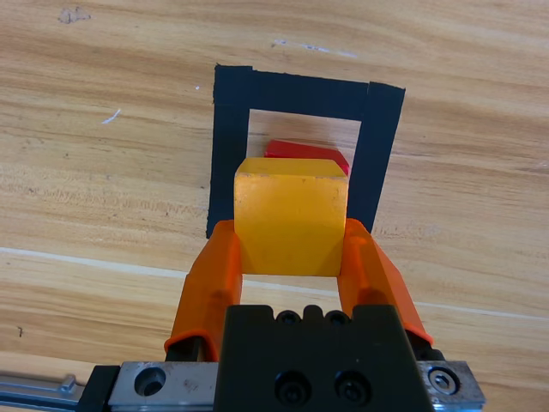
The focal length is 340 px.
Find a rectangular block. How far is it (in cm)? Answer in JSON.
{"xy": [290, 201], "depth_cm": 12.2}
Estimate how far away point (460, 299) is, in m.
0.22
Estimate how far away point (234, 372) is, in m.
0.07
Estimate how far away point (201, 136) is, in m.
0.19
